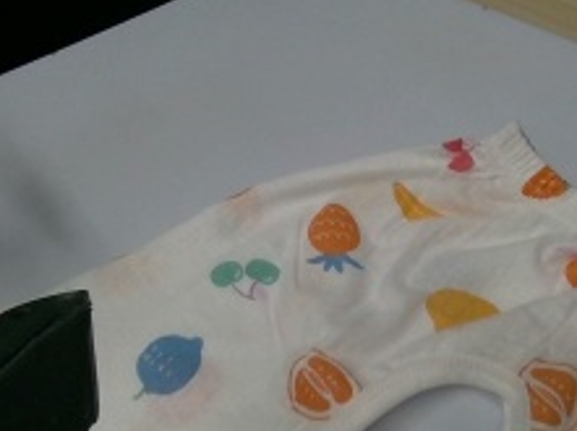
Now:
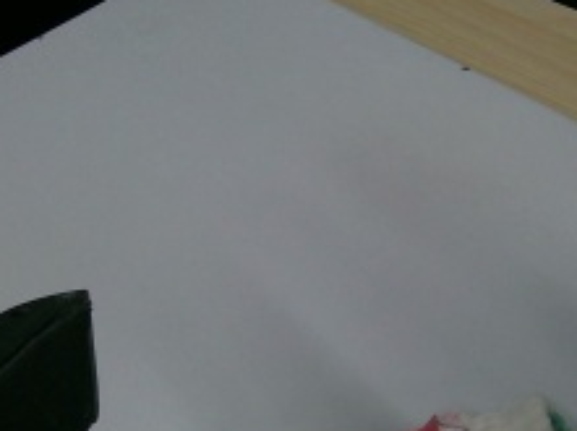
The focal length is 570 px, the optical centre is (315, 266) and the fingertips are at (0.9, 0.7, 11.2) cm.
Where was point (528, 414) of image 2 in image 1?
[508, 128]
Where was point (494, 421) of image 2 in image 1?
[491, 135]
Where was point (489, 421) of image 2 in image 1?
[489, 136]
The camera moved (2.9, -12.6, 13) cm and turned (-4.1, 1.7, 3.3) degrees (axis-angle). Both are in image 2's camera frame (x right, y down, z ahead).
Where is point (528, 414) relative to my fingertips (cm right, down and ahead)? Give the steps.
Same point in image 1: (508, 128)
Lens distortion: small
With the camera's turn undone = (508, 128) rotated by (4.1, -1.7, -3.3) degrees = (484, 75)
Parallax in y = 75 - 414 = -339 px
Pixels from centre = 75 - 266 = -191 px
Depth = (focal length * move down - pixels from centre * move ahead) / parallax = (570 * (-12.6) - (-191) * 13) / (-339) = (-7182 - (-2483)) / (-339) = -4699 / (-339) = 13.9 cm
Right of the camera = (x - centre x) * depth / focal length = (528 - 315) * 13.9 / 570 = 5.2 cm
Down from the camera = (y - centre y) * depth / focal length = (414 - 266) * 13.9 / 570 = 3.6 cm
From the fingertips = (right, down, depth) - fingertips = (5.2, 3.6, 13.9) - (0.9, 0.7, 11.2) = (4.3, 2.9, 2.7) cm
Between the fingers? no
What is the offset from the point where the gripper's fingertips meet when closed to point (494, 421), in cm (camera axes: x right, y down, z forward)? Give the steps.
Same point in image 1: (491, 135)
Lens distortion: small
With the camera's turn undone = (491, 135) rotated by (4.1, -1.7, -3.3) degrees = (467, 83)
Parallax in y = 83 - 421 = -338 px
Pixels from centre = 83 - 266 = -183 px
Depth = (focal length * move down - pixels from centre * move ahead) / parallax = (570 * (-12.6) - (-183) * 13) / (-338) = (-7182 - (-2379)) / (-338) = -4803 / (-338) = 14.2 cm
Right of the camera = (x - centre x) * depth / focal length = (494 - 315) * 14.2 / 570 = 4.5 cm
Down from the camera = (y - centre y) * depth / focal length = (421 - 266) * 14.2 / 570 = 3.9 cm
From the fingertips = (right, down, depth) - fingertips = (4.5, 3.9, 14.2) - (0.9, 0.7, 11.2) = (3.6, 3.2, 3.0) cm
Between the fingers? no
